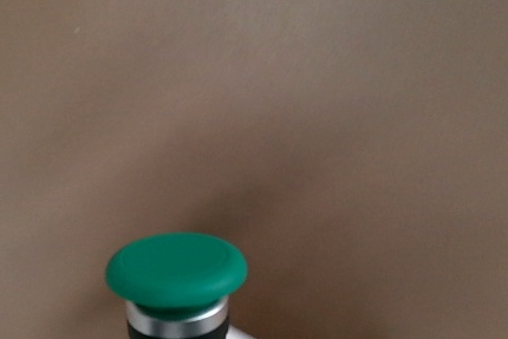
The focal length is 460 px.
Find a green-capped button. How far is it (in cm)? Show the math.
Pixel: (168, 272)
Edges: (106, 271), (246, 271)
Size in the image = 246 − 106 = 140 px
Actual size ≈ 3.9 cm
Distance from the camera = focal length × actual size / size in the image = 460 × 3.9 / 140 = 12.8 cm
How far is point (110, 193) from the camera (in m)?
0.342
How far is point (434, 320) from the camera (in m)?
0.356
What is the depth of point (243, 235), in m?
0.345
